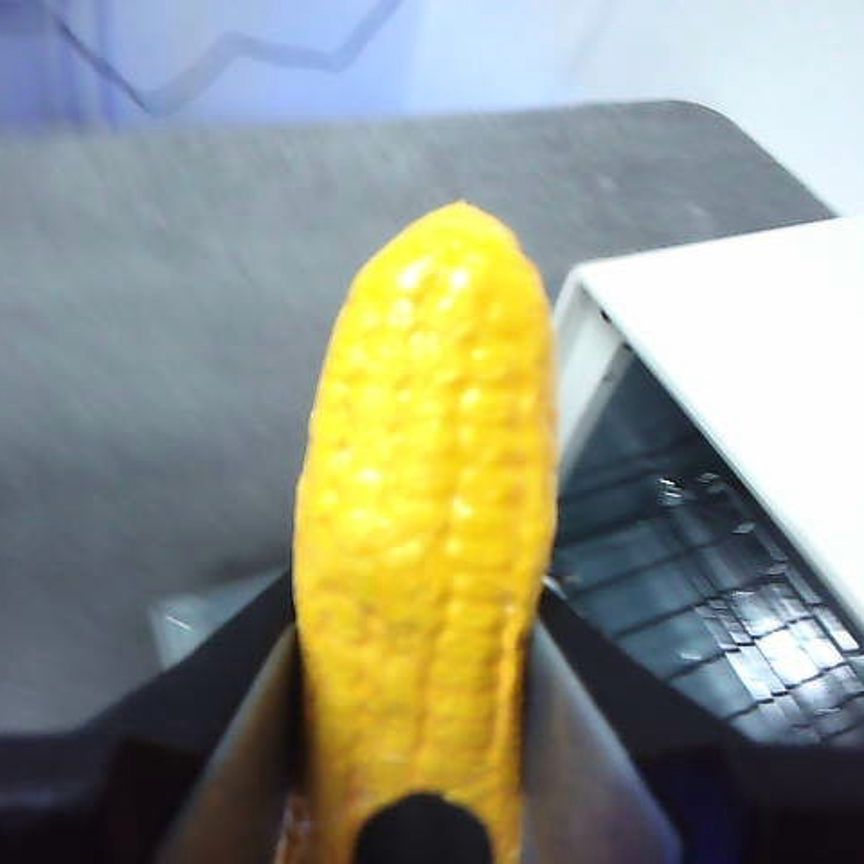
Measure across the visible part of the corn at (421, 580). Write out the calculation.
Real size ~ 7.1 cm
Endpoints: (416, 790), (432, 212)
Apparent size = sqrt((432 - 416)**2 + (790 - 212)**2) = 578 px
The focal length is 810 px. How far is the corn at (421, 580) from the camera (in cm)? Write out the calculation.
Depth = focal length * real size / apparent size = 810 * 7.1 / 578 = 9.9 cm
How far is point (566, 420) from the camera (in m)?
0.34
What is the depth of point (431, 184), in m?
0.68
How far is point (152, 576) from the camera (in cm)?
40.3
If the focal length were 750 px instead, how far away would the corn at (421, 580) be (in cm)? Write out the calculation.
Depth = focal length * real size / apparent size = 750 * 7.1 / 578 = 9.2 cm
